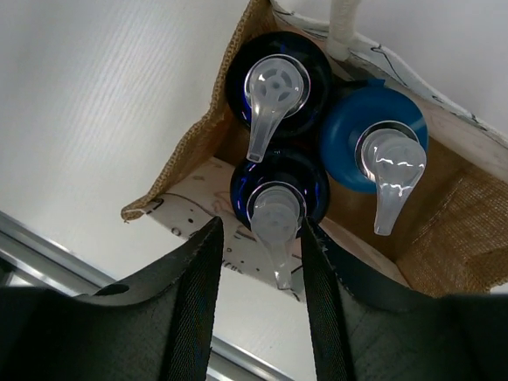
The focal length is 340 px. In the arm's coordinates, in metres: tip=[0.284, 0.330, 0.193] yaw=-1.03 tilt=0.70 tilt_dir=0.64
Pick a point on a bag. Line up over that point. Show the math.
Bag: at (470, 232)
Going straight down, the gripper lands at: (260, 220)
Error right in the picture ≈ 0.127 m
Error up in the picture ≈ -0.027 m
Picture right, in the arm's axes = (cos(yaw), sin(yaw)) = (cos(-1.03), sin(-1.03)) = (0.515, -0.857)
Picture up, in the arm's axes = (-sin(yaw), cos(yaw)) = (0.857, 0.515)
Move = error right · picture right + error up · picture up = 0.127 · (0.515, -0.857) + (-0.027) · (0.857, 0.515) = (0.042, -0.123) m
New position = tip + move = (0.284, 0.330) + (0.042, -0.123) = (0.326, 0.207) m
Length of the move = √(0.042² + (-0.123)²) = 0.130 m
Lined up already (within 0.02 m)? 0.130 ≥ 0.02, so no
